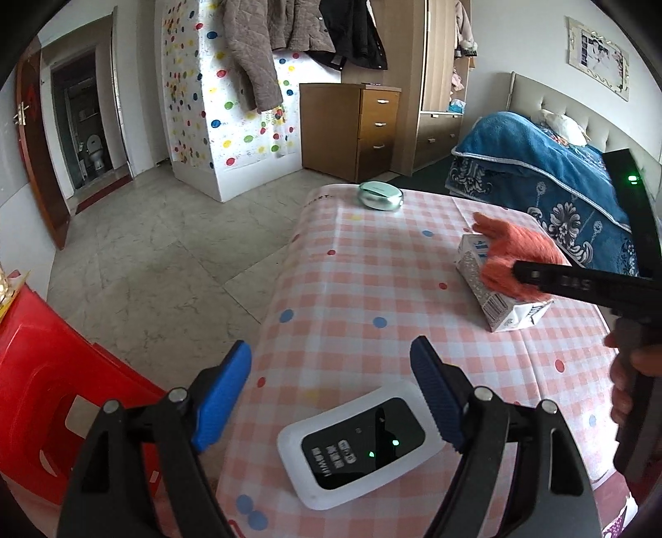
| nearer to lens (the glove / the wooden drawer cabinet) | the glove |
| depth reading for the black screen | 121 millimetres |
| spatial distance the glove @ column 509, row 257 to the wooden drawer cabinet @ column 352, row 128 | 1243 millimetres |
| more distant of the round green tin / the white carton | the round green tin |
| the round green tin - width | 63 millimetres |
